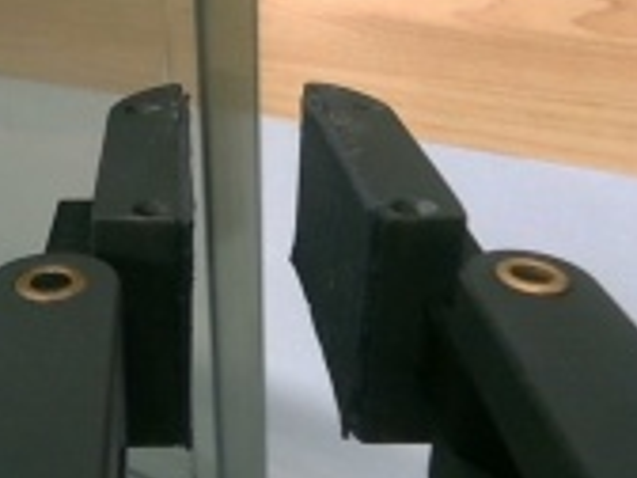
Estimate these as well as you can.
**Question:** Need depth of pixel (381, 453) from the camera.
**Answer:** 18.6cm

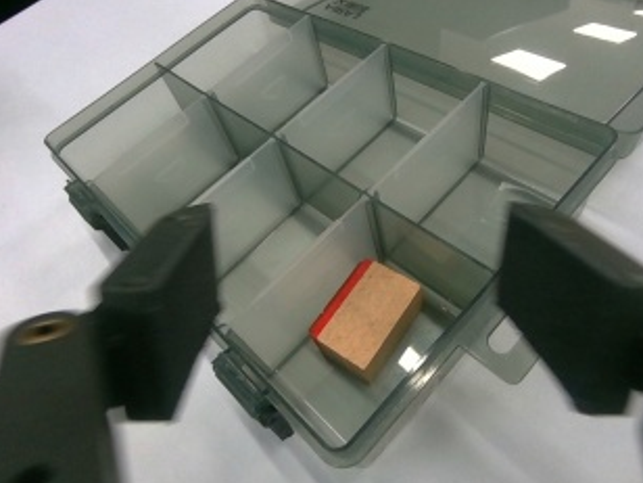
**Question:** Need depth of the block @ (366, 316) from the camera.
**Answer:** 15.2cm

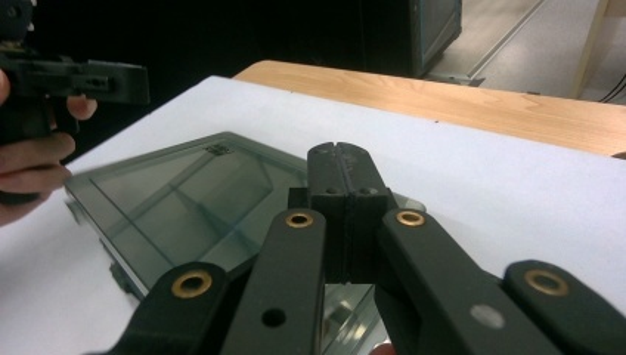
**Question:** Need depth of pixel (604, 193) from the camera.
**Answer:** 20.9cm

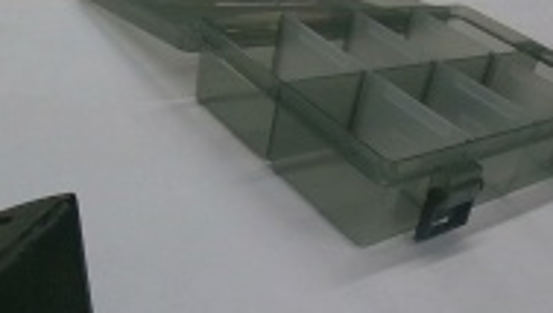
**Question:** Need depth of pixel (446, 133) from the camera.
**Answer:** 25.3cm

